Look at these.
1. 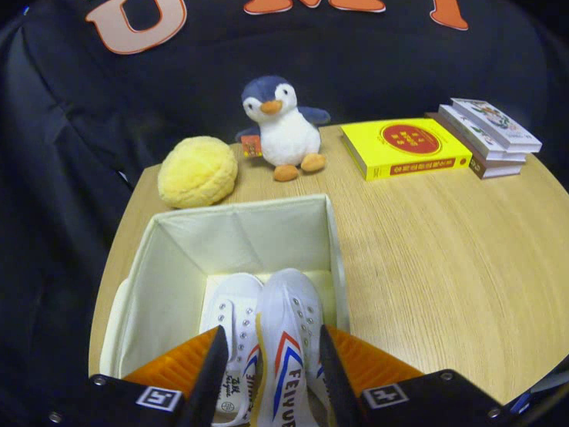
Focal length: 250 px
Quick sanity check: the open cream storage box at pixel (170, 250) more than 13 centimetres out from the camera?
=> Yes.
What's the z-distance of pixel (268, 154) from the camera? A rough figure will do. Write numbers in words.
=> Forty-eight centimetres.
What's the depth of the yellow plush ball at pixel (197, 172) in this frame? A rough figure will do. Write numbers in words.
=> Forty-one centimetres.
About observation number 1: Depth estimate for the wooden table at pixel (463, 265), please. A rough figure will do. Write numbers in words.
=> Thirty-one centimetres.
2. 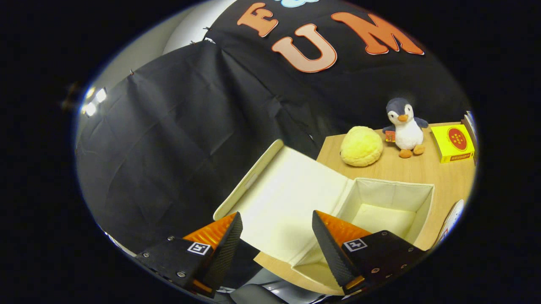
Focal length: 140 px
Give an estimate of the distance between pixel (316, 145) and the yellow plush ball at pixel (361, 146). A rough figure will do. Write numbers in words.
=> Sixty-one centimetres.
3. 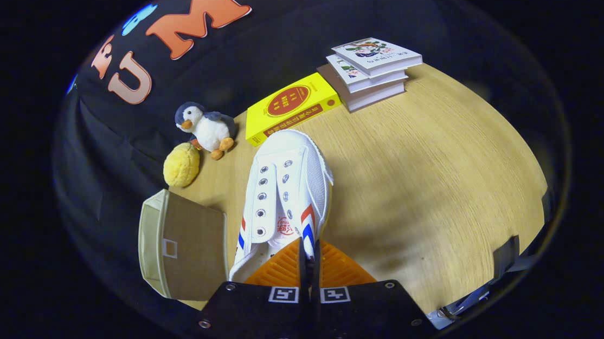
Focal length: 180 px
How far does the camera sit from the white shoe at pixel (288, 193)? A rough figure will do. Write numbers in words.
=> Fifteen centimetres.
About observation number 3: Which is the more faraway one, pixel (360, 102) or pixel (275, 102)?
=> Pixel (275, 102).
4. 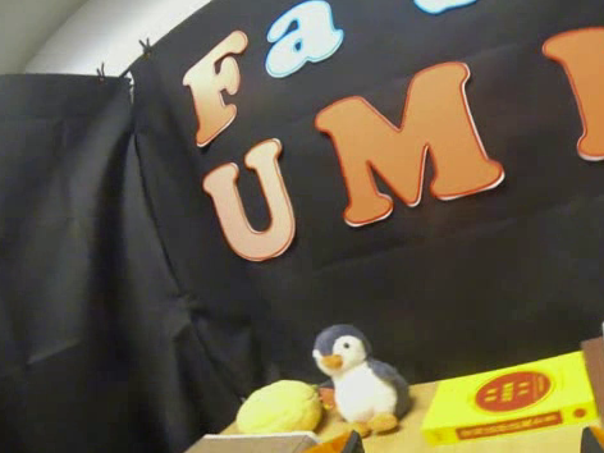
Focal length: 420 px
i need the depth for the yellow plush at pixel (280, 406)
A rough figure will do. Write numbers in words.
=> Sixty-nine centimetres.
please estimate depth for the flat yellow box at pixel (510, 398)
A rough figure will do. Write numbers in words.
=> Fifty centimetres.
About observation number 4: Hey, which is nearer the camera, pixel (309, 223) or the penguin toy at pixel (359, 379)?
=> The penguin toy at pixel (359, 379).
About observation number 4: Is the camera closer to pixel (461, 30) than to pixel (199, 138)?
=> Yes.
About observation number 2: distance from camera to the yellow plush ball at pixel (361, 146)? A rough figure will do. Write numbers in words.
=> Forty centimetres.
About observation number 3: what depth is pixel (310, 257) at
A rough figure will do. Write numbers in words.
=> Eleven centimetres.
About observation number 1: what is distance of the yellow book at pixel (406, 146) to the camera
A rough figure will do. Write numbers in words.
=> Forty-seven centimetres.
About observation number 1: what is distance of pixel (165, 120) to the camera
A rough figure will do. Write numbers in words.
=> Sixty-eight centimetres.
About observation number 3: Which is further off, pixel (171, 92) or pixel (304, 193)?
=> Pixel (171, 92).
